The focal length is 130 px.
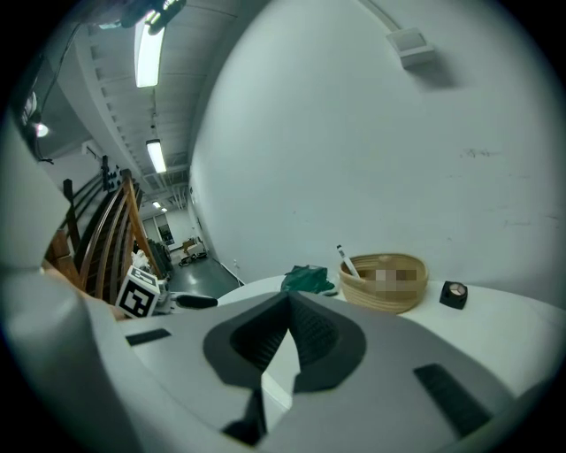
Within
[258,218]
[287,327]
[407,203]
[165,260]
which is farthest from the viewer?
[165,260]

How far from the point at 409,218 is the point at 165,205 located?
562.5 cm

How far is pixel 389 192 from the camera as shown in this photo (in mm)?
277

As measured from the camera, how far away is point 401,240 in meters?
0.281

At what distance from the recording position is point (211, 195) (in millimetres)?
1568

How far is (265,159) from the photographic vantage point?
0.585m

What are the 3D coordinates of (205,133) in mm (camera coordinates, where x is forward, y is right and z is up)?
(1173, -886, 1024)

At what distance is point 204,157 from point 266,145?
4.397ft

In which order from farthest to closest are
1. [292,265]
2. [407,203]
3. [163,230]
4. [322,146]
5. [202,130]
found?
[163,230]
[202,130]
[292,265]
[322,146]
[407,203]

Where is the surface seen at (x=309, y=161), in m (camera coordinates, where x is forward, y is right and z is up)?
(0.423, 0.079, 0.217)

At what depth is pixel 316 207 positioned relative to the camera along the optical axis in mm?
465

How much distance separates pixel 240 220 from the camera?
3.401 feet

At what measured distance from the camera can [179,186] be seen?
331.9 cm

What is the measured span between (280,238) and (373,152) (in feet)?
1.788

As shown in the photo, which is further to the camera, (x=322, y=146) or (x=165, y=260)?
(x=165, y=260)

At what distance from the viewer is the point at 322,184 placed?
41.7 centimetres

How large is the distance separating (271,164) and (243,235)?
71.6 cm

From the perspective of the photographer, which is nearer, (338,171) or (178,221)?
(338,171)

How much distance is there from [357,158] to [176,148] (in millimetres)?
3456

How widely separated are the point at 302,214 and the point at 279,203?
0.141 m

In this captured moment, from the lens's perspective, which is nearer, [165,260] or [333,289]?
[333,289]

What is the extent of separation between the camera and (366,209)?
1.098 ft

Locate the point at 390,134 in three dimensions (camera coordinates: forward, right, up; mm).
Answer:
(227, 244, 211)
